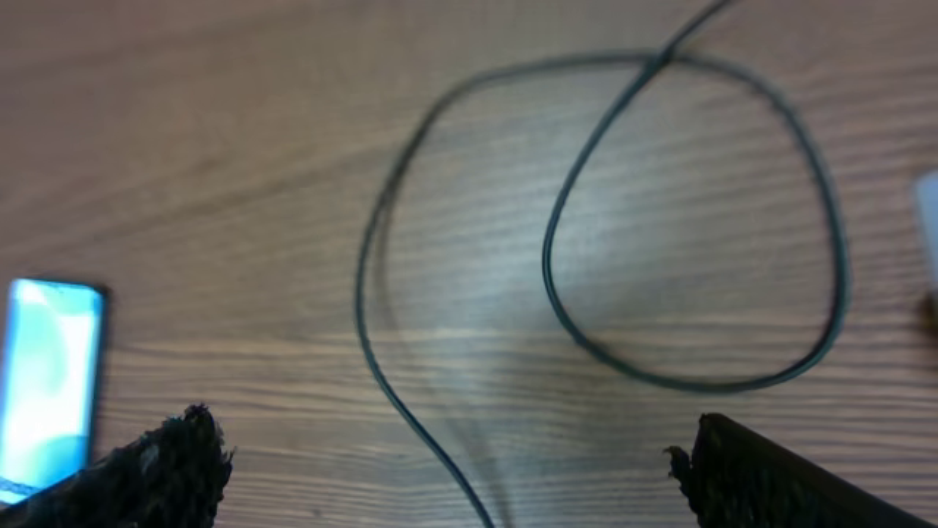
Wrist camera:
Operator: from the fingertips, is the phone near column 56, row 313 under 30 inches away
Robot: Yes.
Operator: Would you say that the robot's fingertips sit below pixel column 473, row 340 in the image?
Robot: Yes.
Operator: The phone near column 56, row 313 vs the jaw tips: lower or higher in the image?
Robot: Higher.
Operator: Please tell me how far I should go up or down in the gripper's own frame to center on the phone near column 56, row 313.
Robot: Down: 3.9 inches.
